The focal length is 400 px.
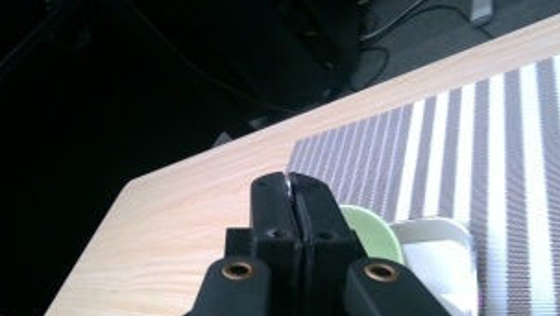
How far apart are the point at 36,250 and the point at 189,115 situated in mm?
830

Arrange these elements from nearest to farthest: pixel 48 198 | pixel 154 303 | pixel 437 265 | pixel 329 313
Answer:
pixel 329 313 → pixel 437 265 → pixel 154 303 → pixel 48 198

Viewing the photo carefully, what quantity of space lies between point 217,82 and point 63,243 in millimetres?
878

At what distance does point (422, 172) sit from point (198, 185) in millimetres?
361

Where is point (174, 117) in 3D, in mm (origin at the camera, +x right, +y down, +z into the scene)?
(-452, -172, 1689)

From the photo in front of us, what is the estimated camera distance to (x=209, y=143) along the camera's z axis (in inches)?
72.29

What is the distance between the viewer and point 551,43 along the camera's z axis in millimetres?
354

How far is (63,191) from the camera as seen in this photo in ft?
4.204

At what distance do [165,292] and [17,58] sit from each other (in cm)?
110.3

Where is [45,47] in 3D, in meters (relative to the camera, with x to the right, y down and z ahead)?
(-0.789, -0.373, 1.296)

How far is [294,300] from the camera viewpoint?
0.261ft

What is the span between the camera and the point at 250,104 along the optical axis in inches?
72.08

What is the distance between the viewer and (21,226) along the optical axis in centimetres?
116.4

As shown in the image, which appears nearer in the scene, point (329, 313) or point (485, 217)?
point (329, 313)

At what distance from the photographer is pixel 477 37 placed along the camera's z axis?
154.3 centimetres

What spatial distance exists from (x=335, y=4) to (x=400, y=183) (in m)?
1.720

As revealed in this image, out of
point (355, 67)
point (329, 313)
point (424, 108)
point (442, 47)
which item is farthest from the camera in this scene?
point (355, 67)

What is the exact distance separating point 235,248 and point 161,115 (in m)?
1.633

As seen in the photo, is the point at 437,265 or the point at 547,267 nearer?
the point at 547,267

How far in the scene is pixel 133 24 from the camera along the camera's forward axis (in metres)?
1.424

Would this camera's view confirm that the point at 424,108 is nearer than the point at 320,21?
Yes

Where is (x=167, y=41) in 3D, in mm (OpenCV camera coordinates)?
(-440, -451, 1546)

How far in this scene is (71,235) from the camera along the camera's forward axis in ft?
4.190
